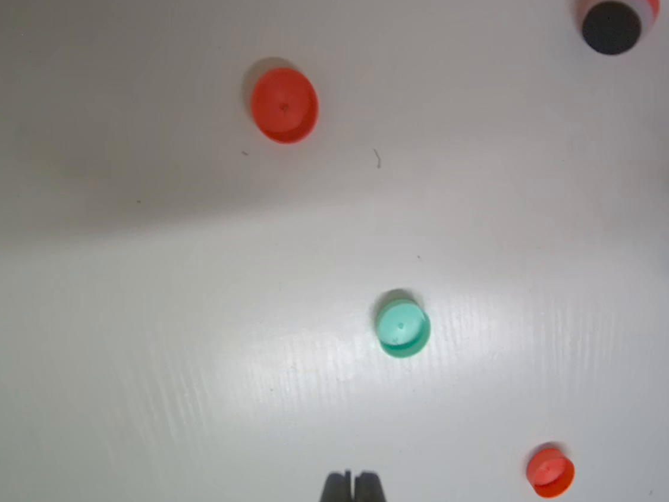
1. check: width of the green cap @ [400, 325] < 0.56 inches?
Nope.
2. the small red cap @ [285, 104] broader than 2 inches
Nope.
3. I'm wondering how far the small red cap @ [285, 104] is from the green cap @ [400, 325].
4.2 inches.
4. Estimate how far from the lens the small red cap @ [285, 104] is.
6.3 inches.
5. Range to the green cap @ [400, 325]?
7.6 inches.
